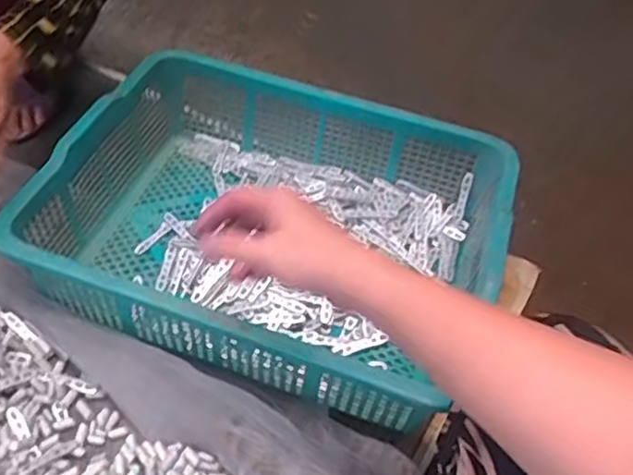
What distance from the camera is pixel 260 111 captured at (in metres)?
0.857

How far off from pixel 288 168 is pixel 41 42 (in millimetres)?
343

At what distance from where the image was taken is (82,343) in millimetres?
631

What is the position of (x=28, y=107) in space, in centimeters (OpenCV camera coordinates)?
(-40.4, -18.2, 88.6)

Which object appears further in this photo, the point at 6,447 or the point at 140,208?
the point at 140,208

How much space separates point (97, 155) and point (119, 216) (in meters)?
0.085

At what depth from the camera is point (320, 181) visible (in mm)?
840

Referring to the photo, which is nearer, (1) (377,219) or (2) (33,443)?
(2) (33,443)

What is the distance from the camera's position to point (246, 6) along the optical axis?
1.414 metres

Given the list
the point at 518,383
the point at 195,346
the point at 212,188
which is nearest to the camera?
the point at 518,383

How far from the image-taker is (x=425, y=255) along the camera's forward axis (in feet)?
2.634

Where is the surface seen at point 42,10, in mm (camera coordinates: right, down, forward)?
(-283, -235, 655)

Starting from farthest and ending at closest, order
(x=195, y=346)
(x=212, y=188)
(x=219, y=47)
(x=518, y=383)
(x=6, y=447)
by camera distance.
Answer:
(x=219, y=47), (x=212, y=188), (x=195, y=346), (x=6, y=447), (x=518, y=383)

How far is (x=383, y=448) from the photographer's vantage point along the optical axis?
0.605m

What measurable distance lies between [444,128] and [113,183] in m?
0.415

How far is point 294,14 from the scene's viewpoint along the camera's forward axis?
4.575ft

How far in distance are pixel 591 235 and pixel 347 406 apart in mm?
948

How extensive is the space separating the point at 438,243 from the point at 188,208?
320mm

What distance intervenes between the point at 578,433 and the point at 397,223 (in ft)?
1.580

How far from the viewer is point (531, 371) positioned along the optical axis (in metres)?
0.366

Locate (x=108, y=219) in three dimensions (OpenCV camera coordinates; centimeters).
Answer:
(-25.8, -2.2, 79.0)

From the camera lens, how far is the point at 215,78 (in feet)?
2.758

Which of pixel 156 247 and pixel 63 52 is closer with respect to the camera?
pixel 63 52
